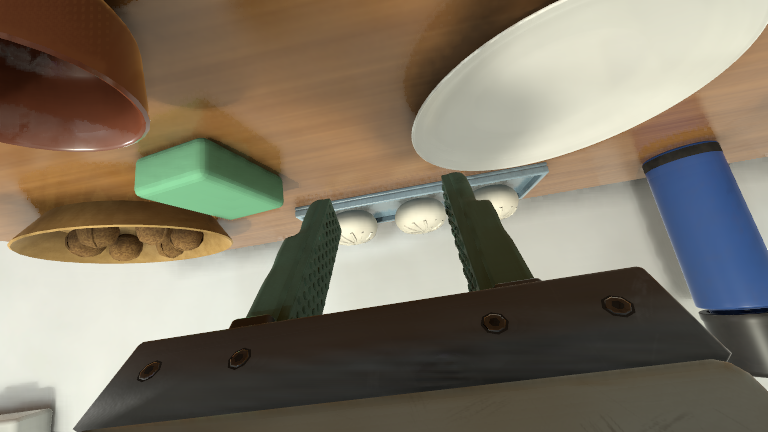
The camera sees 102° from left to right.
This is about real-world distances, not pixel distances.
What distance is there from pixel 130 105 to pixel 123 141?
1.5cm

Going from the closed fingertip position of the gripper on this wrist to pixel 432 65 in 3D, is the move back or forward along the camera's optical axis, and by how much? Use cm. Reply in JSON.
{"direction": "forward", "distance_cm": 3.2}

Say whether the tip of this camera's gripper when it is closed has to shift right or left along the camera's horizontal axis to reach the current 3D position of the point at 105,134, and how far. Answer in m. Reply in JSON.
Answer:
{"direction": "left", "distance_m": 0.119}

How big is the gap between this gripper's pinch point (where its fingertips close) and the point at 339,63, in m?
0.09

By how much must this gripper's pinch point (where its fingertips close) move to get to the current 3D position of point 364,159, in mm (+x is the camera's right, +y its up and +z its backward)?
(-21, 47, -141)

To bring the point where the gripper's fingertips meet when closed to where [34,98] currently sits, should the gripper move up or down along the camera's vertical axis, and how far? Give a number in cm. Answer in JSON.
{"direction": "up", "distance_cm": 4.1}

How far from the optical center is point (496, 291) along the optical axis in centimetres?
6.3

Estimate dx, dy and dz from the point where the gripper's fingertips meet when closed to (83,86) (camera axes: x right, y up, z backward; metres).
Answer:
(-0.129, 0.049, 0.020)

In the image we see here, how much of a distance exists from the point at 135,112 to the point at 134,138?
0.01m

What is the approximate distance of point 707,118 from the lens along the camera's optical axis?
31.8 cm

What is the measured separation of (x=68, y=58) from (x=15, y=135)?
62 millimetres

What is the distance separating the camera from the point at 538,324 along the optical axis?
0.06m

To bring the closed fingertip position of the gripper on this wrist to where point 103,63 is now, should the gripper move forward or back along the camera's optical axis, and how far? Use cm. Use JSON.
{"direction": "back", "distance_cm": 5.6}

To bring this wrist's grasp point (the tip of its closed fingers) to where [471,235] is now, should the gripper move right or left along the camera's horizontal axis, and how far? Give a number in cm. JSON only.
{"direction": "right", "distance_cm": 2.6}

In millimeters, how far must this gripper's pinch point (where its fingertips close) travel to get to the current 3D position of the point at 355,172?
175

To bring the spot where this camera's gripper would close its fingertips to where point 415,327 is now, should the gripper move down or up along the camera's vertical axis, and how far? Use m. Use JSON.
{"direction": "down", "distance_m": 0.027}

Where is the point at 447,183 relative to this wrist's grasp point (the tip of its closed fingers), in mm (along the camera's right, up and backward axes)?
(25, 8, 17)

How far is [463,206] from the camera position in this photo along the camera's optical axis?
0.12 metres

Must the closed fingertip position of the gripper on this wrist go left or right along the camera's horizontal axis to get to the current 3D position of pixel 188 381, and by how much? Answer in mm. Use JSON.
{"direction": "left", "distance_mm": 41}

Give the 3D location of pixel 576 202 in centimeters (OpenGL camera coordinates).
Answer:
(33.1, 2.3, -54.2)
